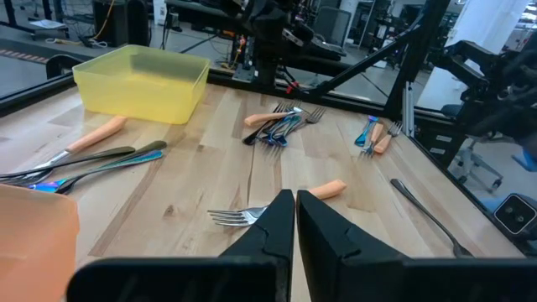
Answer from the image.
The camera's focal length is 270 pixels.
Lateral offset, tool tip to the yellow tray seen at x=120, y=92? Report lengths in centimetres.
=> Left: 25.3 centimetres
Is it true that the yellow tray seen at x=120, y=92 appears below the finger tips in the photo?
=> No
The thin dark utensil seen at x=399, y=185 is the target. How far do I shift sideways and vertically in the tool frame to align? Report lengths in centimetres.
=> Right: 19.6 centimetres, down: 14.2 centimetres
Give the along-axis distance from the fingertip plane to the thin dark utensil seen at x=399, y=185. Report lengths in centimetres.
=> Roughly 29.7 centimetres
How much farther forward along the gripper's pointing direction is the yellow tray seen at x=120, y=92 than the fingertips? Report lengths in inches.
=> Roughly 13.5 inches
